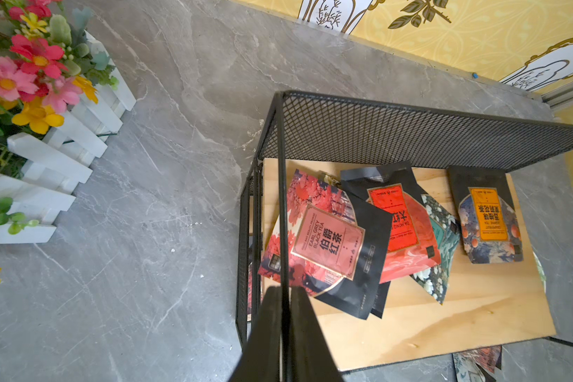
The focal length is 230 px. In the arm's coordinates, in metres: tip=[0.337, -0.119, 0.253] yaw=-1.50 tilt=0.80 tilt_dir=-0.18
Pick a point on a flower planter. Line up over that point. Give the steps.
Flower planter: pixel (60, 156)
Where the gripper would land: (282, 299)
Gap right in the image: about -0.196 m
Gap up in the image: about 0.105 m
Image right, in the arm's axes = (cos(yaw), sin(yaw)) = (cos(-1.50), sin(-1.50)) = (0.071, -0.997)
Image up, in the arm's axes = (-sin(yaw), cos(yaw)) = (0.997, 0.071)
Move = gap right * image right + gap up * image up = -0.196 * (0.071, -0.997) + 0.105 * (0.997, 0.071) = (0.091, 0.203) m
Goal = tip + move = (0.337, -0.119) + (0.091, 0.203) = (0.428, 0.084) m
Length of the move = sqrt(0.091^2 + 0.203^2) = 0.222 m
Already lined up (within 0.02 m)? 0.222 >= 0.02, so no
